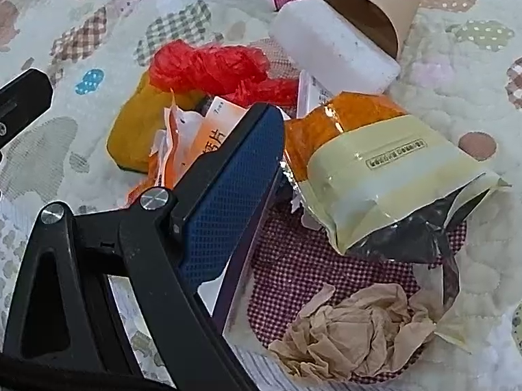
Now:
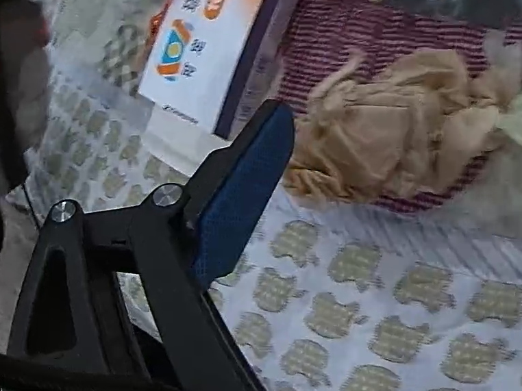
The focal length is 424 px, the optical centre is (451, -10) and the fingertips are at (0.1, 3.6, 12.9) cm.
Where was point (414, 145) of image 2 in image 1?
[376, 345]
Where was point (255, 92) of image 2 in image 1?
[236, 297]
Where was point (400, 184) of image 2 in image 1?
[368, 368]
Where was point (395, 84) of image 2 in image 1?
[359, 307]
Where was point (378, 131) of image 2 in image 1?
[353, 339]
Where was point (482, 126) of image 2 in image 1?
[423, 333]
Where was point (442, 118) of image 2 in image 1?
[393, 327]
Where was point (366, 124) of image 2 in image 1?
[344, 335]
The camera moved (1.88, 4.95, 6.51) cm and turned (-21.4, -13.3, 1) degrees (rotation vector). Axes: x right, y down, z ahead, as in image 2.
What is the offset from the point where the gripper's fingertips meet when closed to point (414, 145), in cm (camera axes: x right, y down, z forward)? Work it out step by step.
Same point in image 1: (376, 345)
Lens distortion: too large to triangulate
Depth ≈ 12.4 cm
Right of the camera ≈ -1.1 cm
Down from the camera ≈ 4.8 cm
Offset = (right, down, depth) - fingertips = (-1.1, 4.8, 12.4) - (0.1, 3.6, 12.9) = (-1.2, 1.2, -0.5) cm
Would the fingertips close on that exact spot? yes
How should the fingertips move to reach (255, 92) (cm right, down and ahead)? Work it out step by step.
Same point in image 1: (236, 297)
Lens distortion: too large to triangulate
Depth ≈ 16.9 cm
Right of the camera ≈ -8.7 cm
Down from the camera ≈ 4.5 cm
Offset = (right, down, depth) - fingertips = (-8.7, 4.5, 16.9) - (0.1, 3.6, 12.9) = (-8.8, 0.9, 4.0) cm
Would the fingertips close on that exact spot? no
